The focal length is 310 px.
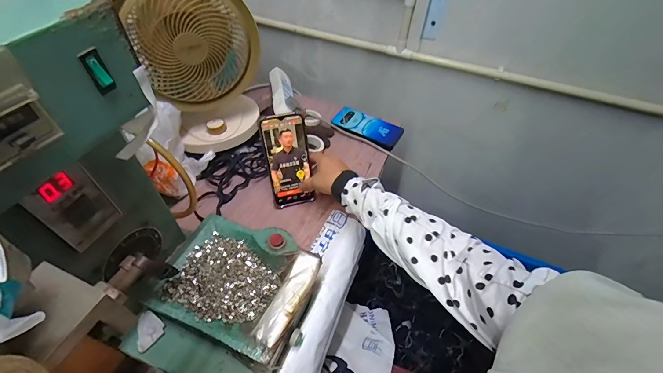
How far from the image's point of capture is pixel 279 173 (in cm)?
55.6

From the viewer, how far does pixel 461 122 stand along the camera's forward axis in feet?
3.077

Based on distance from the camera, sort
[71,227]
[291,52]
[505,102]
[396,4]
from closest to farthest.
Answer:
[71,227]
[396,4]
[505,102]
[291,52]

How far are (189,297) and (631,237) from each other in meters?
1.148

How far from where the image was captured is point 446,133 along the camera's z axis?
3.255ft

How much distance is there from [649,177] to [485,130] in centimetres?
40.4

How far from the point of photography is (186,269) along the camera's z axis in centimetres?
41.9

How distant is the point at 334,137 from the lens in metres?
0.718

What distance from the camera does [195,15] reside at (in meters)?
0.490

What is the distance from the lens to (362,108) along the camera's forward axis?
1066mm

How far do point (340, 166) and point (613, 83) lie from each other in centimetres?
59.7

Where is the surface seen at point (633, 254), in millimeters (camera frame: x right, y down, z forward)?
(892, 199, 924)

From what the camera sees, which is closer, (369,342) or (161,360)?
(161,360)

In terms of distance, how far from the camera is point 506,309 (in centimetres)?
27.9

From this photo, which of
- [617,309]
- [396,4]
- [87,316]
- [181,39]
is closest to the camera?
[87,316]

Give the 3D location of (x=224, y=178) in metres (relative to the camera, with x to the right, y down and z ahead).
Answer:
(-0.209, -0.015, 0.614)

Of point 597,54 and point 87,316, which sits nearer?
point 87,316

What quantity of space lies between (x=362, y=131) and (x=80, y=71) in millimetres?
563

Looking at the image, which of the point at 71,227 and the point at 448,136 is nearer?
the point at 71,227

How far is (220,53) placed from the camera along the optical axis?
53.9 centimetres

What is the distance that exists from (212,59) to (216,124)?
0.133 m

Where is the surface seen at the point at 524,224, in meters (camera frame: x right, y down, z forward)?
(0.653, 0.130, 1.058)

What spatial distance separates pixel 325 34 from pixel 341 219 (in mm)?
570
